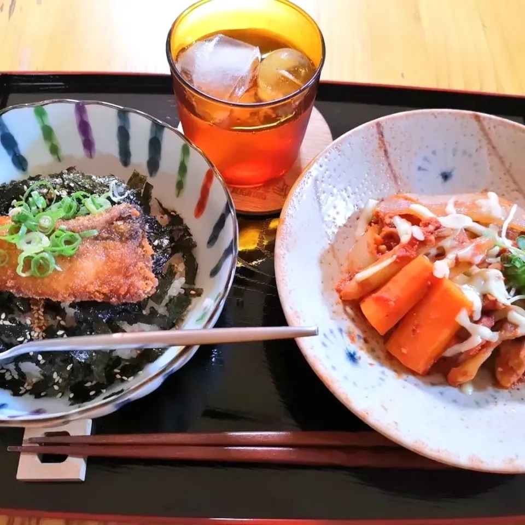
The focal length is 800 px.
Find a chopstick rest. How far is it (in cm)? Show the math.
Position in the image: (53, 468)
Endpoints: (19, 480), (91, 430)
Apparent size = sqrt((91 - 19)^2 + (480 - 430)^2) = 88 px
Actual size ≈ 4.0 cm
Depth = focal length * actual size / apparent size = 800 * 4.0 / 88 = 36.4 cm
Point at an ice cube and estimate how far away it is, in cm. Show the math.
Position in the image: (220, 66)
Endpoints: (176, 62), (257, 69)
Apparent size = sqrt((257 - 176)^2 + (69 - 62)^2) = 81 px
Actual size ≈ 4.5 cm
Depth = focal length * actual size / apparent size = 800 * 4.5 / 81 = 44.4 cm
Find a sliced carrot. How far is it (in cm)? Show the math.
Position in the image: (428, 327)
Endpoints: (403, 363), (458, 286)
Apparent size = sqrt((458 - 403)^2 + (363 - 286)^2) = 95 px
Actual size ≈ 4.6 cm
Depth = focal length * actual size / apparent size = 800 * 4.6 / 95 = 38.7 cm
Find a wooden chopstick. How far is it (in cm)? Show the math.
Position in the image: (254, 454)
Endpoints: (11, 448), (447, 467)
Apparent size = sqrt((447 - 11)^2 + (467 - 448)^2) = 436 px
Actual size ≈ 20.6 cm
Depth = focal length * actual size / apparent size = 800 * 20.6 / 436 = 37.8 cm
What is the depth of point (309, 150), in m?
0.493
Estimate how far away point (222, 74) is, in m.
0.441
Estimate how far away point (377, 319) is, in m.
0.403
